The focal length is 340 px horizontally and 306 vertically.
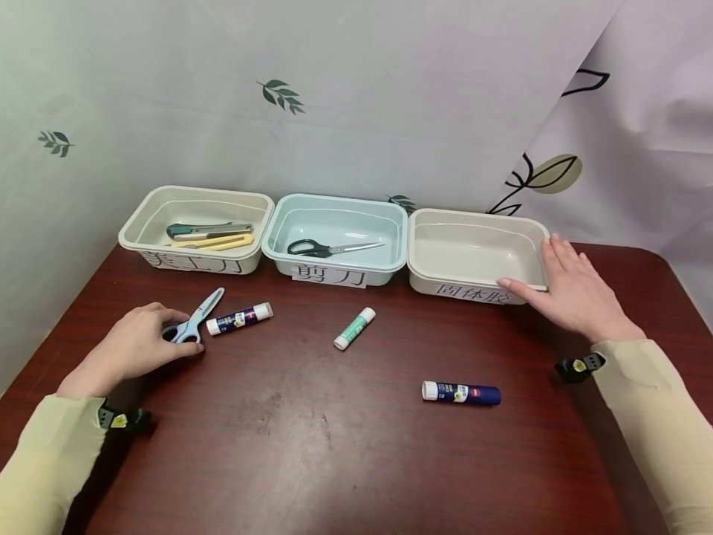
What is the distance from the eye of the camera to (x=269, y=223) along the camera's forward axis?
1.769ft

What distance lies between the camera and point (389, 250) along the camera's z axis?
1.964 feet

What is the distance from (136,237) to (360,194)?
0.386 meters

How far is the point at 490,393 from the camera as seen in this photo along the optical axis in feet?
1.484

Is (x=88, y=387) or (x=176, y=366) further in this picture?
(x=176, y=366)

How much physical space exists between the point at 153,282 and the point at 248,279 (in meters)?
0.155

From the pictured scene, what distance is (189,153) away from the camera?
56.1 cm

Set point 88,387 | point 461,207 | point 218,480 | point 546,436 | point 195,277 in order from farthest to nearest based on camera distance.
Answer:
point 461,207 > point 195,277 > point 546,436 > point 218,480 > point 88,387

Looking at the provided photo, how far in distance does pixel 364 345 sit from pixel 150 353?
28.6 cm

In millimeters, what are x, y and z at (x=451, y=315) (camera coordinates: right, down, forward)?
(151, 84, 555)

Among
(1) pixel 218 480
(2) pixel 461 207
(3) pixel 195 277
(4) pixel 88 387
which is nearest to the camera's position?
(4) pixel 88 387

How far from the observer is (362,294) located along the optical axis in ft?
1.874

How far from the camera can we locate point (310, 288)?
569mm

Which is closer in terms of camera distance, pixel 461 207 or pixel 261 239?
pixel 261 239

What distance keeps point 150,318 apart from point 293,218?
0.309 m

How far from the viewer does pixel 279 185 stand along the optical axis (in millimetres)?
610

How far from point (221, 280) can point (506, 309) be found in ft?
1.548

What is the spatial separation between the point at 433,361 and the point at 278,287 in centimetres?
27.4

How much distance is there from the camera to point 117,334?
0.388 m

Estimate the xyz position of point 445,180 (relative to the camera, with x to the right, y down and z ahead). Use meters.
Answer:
(0.147, -0.160, 0.578)

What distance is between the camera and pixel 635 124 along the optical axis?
0.464 meters

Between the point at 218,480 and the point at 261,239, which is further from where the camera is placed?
the point at 261,239

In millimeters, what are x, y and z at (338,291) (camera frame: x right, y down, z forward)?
(-31, 44, 571)
